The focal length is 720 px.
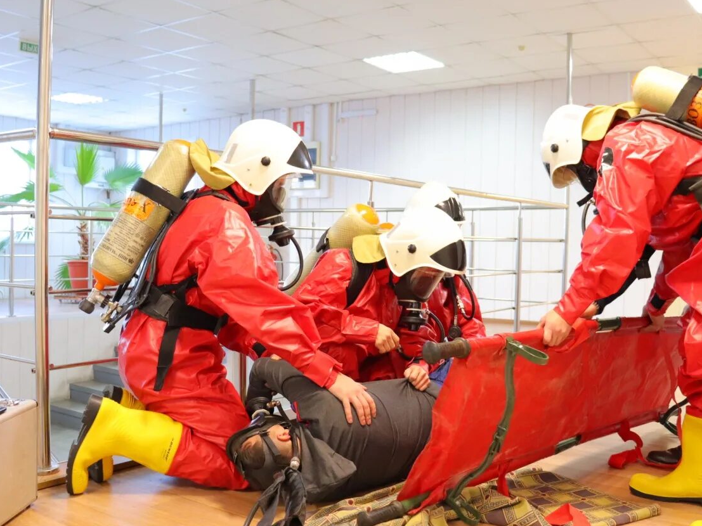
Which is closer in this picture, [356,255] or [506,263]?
[356,255]

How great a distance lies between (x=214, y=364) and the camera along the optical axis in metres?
2.22

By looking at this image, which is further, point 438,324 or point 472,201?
point 472,201

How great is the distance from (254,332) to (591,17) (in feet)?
15.3

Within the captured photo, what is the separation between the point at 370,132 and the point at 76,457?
24.2 ft

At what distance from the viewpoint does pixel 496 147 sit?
8057 millimetres

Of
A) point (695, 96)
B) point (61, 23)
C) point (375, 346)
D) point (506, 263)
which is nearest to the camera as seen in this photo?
point (695, 96)

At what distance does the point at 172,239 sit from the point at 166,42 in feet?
16.8

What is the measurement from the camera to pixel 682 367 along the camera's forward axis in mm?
2042

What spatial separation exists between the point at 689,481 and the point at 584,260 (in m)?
0.77

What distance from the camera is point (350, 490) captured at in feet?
6.86

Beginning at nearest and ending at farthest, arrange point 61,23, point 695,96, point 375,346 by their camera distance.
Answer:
point 695,96 < point 375,346 < point 61,23

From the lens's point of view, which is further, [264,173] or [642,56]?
[642,56]

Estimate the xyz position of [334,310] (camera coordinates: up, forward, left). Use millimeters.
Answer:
(-152, 2323, 52)

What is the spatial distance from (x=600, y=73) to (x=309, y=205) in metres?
4.20

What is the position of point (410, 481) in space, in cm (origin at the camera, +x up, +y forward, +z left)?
(-56, 183, -15)

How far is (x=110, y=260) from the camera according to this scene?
6.92ft

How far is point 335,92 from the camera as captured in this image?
8.70 meters

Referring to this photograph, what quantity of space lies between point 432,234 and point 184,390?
88 cm

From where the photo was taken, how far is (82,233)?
18.6 ft

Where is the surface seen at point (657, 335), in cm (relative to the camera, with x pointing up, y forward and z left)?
(-25, 249, -108)

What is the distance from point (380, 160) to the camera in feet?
29.5

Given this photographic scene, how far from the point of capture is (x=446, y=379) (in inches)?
69.7
